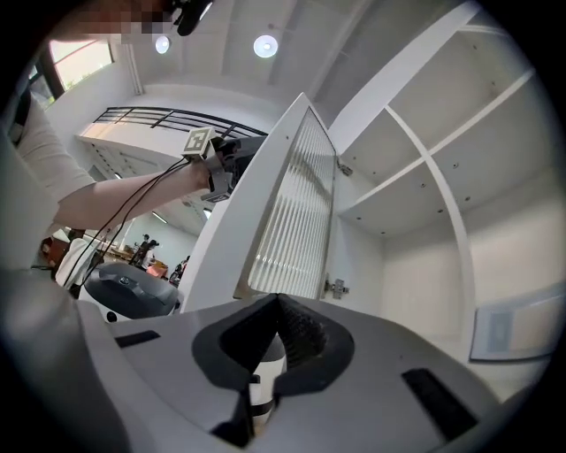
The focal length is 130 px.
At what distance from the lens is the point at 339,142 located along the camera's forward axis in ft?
4.046

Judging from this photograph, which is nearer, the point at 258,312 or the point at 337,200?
the point at 258,312

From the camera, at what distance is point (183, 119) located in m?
1.906

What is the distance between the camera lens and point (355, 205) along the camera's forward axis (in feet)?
1.088

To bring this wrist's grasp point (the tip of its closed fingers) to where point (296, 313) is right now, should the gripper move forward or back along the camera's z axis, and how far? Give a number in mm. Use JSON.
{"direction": "back", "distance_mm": 28}

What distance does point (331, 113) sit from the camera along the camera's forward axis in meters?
2.719

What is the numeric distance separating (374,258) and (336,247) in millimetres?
176

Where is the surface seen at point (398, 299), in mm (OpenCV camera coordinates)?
(355, 221, 301)

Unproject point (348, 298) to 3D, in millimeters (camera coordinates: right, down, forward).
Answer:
(180, 193, 313)

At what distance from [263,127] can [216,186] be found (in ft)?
10.683

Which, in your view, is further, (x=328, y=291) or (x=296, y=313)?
(x=328, y=291)

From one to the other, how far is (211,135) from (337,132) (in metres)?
1.769

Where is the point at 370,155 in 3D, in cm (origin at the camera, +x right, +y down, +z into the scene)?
(37.9, -30.8, 47.3)

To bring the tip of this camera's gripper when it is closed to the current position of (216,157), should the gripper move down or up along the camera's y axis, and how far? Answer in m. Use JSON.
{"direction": "up", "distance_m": 0.181}

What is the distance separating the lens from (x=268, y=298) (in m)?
0.097

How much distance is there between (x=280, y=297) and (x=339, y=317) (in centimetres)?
4.7

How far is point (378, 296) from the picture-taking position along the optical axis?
352mm

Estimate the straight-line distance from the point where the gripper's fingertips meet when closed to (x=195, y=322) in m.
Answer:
0.065

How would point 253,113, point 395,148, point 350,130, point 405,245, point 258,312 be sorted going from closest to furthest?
point 258,312
point 405,245
point 395,148
point 350,130
point 253,113

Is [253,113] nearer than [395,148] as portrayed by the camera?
No

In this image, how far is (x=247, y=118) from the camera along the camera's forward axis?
2.581 m

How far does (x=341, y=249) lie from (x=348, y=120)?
1.627m

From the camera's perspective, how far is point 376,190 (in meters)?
0.269

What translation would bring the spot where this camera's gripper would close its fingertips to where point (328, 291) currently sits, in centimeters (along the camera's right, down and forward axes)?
(12.1, 10.5, 19.1)

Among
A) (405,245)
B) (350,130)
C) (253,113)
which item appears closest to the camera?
(405,245)

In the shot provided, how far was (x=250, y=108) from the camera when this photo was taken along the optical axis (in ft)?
8.808

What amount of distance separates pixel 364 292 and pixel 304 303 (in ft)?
1.203
